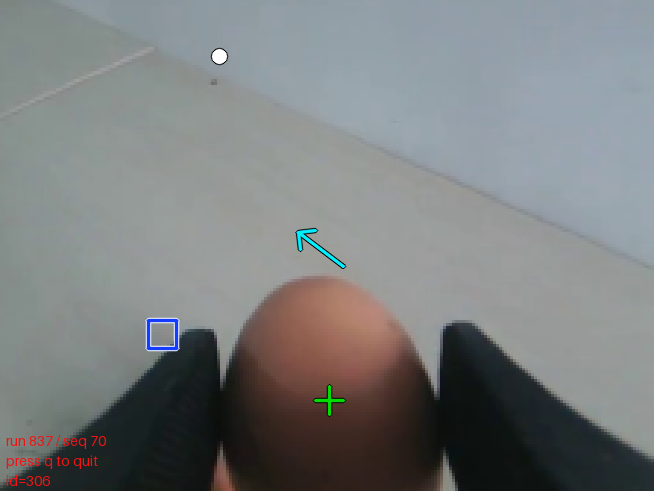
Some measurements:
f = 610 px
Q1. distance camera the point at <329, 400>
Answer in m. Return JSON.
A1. {"estimate_m": 0.104}

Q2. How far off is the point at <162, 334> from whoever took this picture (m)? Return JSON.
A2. {"estimate_m": 0.402}

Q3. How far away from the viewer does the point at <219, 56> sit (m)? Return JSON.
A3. {"estimate_m": 0.623}

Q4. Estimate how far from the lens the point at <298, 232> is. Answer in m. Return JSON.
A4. {"estimate_m": 0.465}

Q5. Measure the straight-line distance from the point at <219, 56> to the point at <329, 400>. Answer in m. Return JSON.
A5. {"estimate_m": 0.575}

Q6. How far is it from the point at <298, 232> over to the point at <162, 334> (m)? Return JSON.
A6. {"estimate_m": 0.125}

